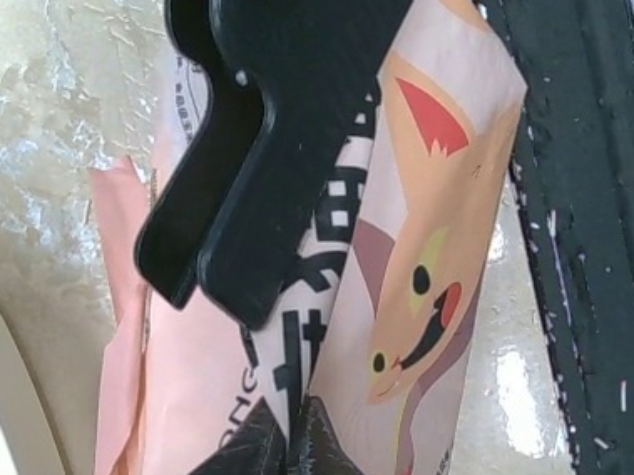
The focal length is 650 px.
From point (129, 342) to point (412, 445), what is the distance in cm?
8.7

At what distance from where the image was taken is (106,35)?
0.30 m

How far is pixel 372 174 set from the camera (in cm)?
15.1

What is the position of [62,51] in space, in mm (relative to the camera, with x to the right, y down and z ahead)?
(-113, -82, 301)

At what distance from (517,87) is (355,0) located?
74mm

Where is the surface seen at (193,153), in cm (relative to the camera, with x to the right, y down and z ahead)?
(-2.2, -1.5, 11.8)

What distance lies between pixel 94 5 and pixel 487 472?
0.888 ft

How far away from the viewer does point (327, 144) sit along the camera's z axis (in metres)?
0.13

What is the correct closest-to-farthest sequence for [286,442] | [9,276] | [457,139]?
[286,442]
[457,139]
[9,276]

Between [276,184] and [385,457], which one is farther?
[385,457]

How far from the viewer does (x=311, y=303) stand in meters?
0.12

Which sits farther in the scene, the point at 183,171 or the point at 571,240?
the point at 571,240

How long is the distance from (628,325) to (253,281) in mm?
216

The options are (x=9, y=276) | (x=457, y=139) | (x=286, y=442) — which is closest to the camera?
(x=286, y=442)

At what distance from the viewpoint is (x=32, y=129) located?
0.985ft

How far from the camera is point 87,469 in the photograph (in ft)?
0.95

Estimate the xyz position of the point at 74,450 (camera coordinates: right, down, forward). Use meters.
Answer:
(-0.111, 0.098, 0.292)

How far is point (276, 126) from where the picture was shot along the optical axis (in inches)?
4.54

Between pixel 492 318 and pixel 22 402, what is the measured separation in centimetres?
19.8

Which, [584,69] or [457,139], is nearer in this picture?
[457,139]

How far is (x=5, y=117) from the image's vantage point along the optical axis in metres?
0.30

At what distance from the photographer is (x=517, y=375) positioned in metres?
0.28

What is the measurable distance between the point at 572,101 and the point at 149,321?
19.9cm
